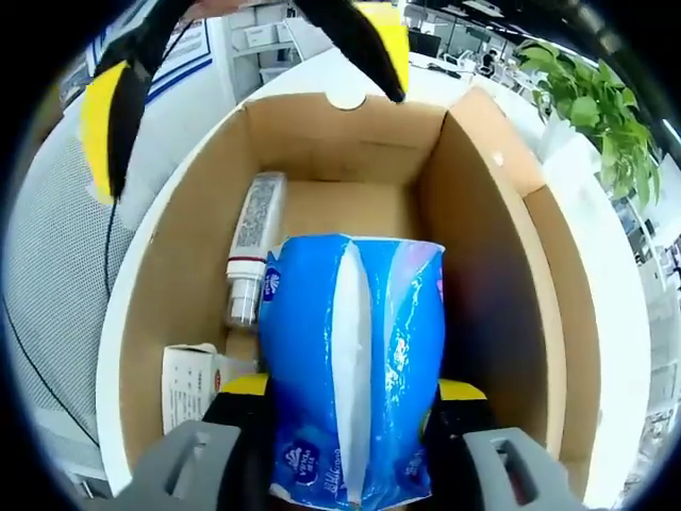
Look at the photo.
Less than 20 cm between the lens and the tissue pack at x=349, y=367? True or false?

true

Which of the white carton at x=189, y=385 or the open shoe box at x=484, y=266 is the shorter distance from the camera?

the white carton

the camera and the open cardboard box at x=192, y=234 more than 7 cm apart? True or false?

true

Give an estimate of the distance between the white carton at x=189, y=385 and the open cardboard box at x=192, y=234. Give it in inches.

2.9 in

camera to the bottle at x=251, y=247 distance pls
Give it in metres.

0.130 m

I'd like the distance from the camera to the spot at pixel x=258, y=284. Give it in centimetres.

12.6 cm

